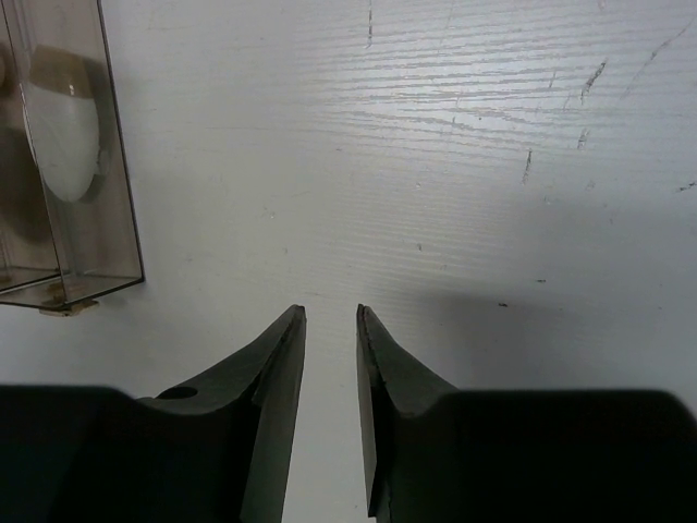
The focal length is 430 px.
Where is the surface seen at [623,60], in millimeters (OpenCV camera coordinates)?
(114, -86, 175)

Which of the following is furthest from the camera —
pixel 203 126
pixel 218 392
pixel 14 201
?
pixel 14 201

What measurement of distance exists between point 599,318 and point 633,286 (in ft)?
0.069

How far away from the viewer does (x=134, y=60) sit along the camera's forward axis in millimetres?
270

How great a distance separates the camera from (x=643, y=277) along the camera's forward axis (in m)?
0.190

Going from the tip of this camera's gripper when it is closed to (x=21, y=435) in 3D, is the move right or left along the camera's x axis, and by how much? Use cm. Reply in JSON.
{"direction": "left", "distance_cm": 1.8}

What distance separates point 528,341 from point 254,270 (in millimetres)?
165

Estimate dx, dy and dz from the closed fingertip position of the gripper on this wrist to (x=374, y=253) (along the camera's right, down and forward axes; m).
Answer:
(0.020, -0.025, 0.088)

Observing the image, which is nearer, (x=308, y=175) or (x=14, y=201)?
(x=308, y=175)

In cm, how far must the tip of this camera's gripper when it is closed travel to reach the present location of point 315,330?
11.7

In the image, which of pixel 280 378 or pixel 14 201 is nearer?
pixel 280 378

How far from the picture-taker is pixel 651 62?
0.564ft

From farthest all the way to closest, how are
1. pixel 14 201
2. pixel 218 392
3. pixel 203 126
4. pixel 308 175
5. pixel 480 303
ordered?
pixel 14 201 → pixel 203 126 → pixel 308 175 → pixel 480 303 → pixel 218 392

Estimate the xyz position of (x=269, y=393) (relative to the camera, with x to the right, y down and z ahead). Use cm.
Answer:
(-1.6, 2.6, 8.8)

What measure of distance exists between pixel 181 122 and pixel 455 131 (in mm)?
171

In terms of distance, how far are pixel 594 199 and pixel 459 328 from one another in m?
0.090

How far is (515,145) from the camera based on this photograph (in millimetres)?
198

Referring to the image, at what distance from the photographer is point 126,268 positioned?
31.5cm

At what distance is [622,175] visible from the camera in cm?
18.5

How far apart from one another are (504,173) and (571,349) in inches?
3.63

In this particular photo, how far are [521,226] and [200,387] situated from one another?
0.173 meters

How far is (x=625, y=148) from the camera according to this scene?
0.182m

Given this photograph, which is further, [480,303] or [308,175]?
[308,175]

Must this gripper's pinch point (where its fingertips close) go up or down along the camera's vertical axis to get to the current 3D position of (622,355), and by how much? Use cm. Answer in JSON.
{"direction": "down", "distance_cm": 2.5}

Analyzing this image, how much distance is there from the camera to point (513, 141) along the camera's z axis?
0.649 ft

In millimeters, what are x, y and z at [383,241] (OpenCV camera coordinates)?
(19, -15, 234)

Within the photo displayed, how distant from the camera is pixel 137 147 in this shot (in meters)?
0.286
